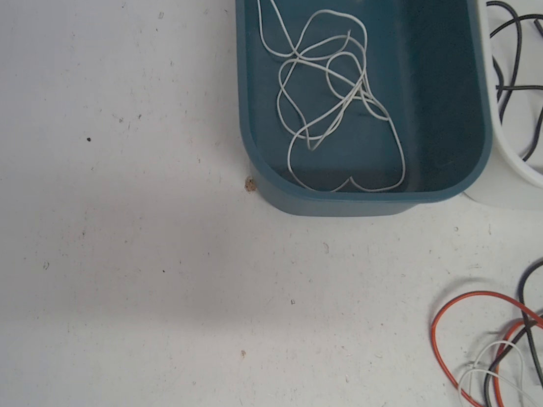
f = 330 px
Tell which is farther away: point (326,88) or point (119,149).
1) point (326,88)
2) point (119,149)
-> 1) point (326,88)
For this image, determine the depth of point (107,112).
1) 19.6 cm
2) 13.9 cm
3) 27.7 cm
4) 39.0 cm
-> 3) 27.7 cm
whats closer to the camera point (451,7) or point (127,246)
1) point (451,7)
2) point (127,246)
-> 2) point (127,246)
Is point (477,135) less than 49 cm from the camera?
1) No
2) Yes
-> 2) Yes
